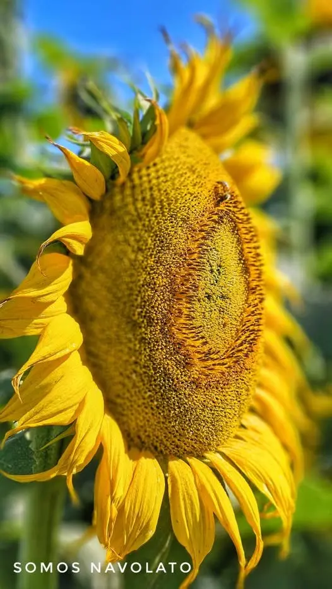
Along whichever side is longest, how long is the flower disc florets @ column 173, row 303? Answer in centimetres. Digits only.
17.0
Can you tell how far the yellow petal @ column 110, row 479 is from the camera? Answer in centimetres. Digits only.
55.8
